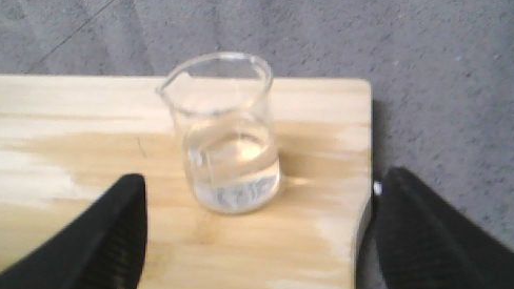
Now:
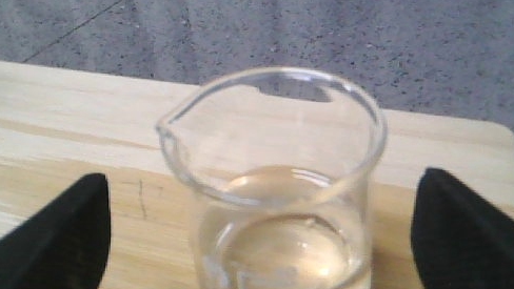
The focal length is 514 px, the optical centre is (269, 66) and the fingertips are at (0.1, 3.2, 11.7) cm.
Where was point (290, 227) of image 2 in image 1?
[234, 142]
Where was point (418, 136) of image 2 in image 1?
[312, 92]
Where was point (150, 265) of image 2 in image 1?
[154, 178]
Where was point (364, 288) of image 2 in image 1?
[276, 168]
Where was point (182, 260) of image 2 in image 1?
[173, 173]
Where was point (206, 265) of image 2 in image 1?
[190, 155]
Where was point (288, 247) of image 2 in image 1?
[233, 150]
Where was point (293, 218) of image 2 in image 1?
[235, 137]
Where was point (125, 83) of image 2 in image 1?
[112, 80]
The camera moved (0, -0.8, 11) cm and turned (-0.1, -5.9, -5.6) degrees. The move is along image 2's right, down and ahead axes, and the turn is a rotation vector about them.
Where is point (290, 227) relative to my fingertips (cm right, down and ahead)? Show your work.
Match in image 1: (234, 142)
Lens distortion: small
With the camera's turn undone = (234, 142) rotated by (0.1, 5.9, 5.6) degrees = (280, 140)
Shift in y = 140 - 227 = -87 px
Pixels from centre = 140 - 66 = 74 px
Depth = (focal length * move down - pixels from centre * move ahead) / shift = (514 * (-0.8) - 74 * 11) / (-87) = (-411.2 - 814) / (-87) = -1225.2 / (-87) = 14.1 cm
Right of the camera = (x - centre x) * depth / focal length = (290 - 269) * 14.1 / 514 = 0.6 cm
Down from the camera = (y - centre y) * depth / focal length = (227 - 66) * 14.1 / 514 = 4.4 cm
Offset = (right, down, depth) - fingertips = (0.6, 4.4, 14.1) - (0.1, 3.2, 11.7) = (0.5, 1.2, 2.4) cm
Between the fingers? no
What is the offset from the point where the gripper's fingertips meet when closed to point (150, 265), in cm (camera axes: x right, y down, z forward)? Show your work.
Match in image 1: (154, 178)
Lens distortion: small
With the camera's turn undone = (154, 178) rotated by (0.1, 5.9, 5.6) degrees = (198, 166)
Shift in y = 166 - 265 = -99 px
Pixels from centre = 166 - 66 = 100 px
Depth = (focal length * move down - pixels from centre * move ahead) / shift = (514 * (-0.8) - 100 * 11) / (-99) = (-411.2 - 1100) / (-99) = -1511.2 / (-99) = 15.3 cm
Right of the camera = (x - centre x) * depth / focal length = (150 - 269) * 15.3 / 514 = -3.5 cm
Down from the camera = (y - centre y) * depth / focal length = (265 - 66) * 15.3 / 514 = 5.9 cm
Offset = (right, down, depth) - fingertips = (-3.5, 5.9, 15.3) - (0.1, 3.2, 11.7) = (-3.6, 2.7, 3.6) cm
Between the fingers? no
